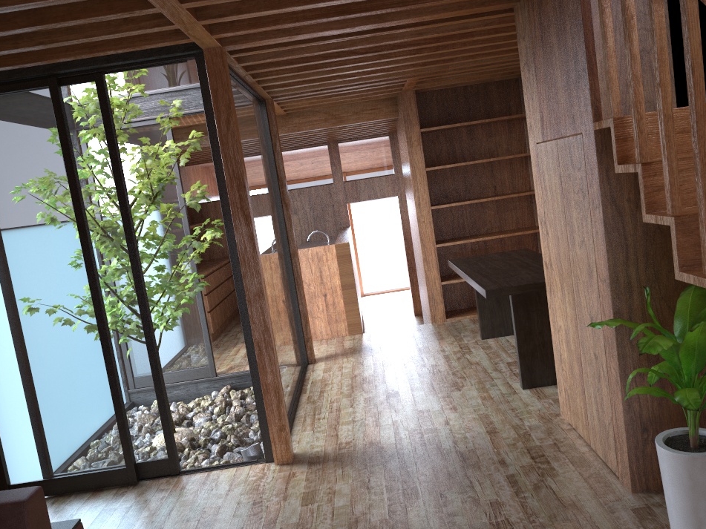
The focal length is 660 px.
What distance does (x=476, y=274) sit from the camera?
15.5 ft

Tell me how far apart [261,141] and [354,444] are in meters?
2.47

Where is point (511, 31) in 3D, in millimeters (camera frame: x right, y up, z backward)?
(1010, 1488, -4185)

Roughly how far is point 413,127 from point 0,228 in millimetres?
3884

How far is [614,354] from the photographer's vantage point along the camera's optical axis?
279 centimetres

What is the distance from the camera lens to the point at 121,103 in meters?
4.48

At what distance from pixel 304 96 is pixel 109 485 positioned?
3.49 meters

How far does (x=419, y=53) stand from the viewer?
4.47m

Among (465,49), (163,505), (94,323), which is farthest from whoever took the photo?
(465,49)

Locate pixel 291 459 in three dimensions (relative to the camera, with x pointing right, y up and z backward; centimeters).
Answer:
(-35, -110, -371)

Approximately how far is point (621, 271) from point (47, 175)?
2921 millimetres

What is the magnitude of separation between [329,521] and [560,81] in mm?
2249

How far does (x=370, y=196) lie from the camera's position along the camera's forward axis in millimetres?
8927

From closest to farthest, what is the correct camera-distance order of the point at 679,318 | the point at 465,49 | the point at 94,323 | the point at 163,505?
the point at 679,318, the point at 163,505, the point at 94,323, the point at 465,49

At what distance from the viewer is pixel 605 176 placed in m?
2.67

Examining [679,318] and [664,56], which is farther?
[679,318]

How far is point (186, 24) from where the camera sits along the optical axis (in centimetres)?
293

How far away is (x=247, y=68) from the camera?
166 inches

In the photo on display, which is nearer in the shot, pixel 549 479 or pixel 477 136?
pixel 549 479

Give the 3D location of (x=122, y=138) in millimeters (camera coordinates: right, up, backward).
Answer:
(-1564, 855, -4487)

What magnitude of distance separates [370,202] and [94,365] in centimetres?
783

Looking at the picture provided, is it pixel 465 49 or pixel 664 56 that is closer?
pixel 664 56

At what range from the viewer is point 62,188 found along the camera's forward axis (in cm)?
356
